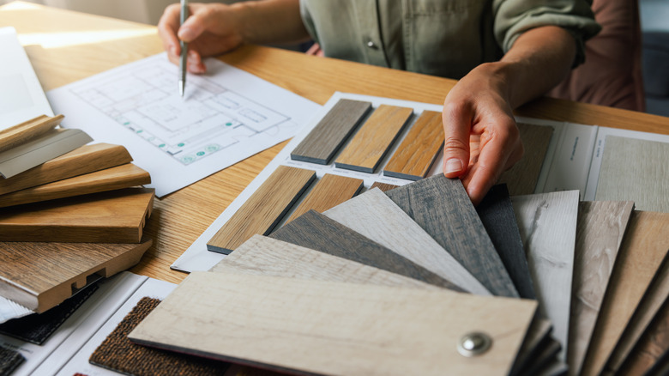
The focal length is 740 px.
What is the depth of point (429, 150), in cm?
84.5
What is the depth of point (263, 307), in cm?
57.4
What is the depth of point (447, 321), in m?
0.52
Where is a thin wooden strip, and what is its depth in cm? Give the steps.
Pixel: (455, 228)
Edges: (414, 184), (517, 295)
Size in the image = √((517 - 414)² + (295 - 184)²) = 151 px
Physical size ≈ 13.5 cm
Distance from the camera = focal length · physical size / size in the image = 740 · 13.5 / 151 = 66.2 cm
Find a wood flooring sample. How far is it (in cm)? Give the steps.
Pixel: (551, 252)
Edges: (544, 194), (561, 359)
Size in the image = √((561 - 544)² + (359 - 194)²) = 166 px
Physical size ≈ 14.0 cm
Distance from the camera = focal length · physical size / size in the image = 740 · 14.0 / 166 = 62.4 cm
